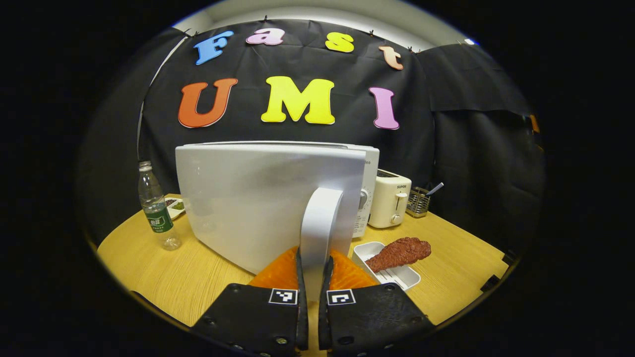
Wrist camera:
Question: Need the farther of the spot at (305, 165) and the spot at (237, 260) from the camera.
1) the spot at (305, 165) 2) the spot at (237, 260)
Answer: 2) the spot at (237, 260)

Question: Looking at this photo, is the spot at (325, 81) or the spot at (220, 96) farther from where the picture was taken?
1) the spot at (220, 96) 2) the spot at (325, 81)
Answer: 2) the spot at (325, 81)

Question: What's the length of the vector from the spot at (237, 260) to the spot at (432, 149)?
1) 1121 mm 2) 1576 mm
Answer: 1) 1121 mm

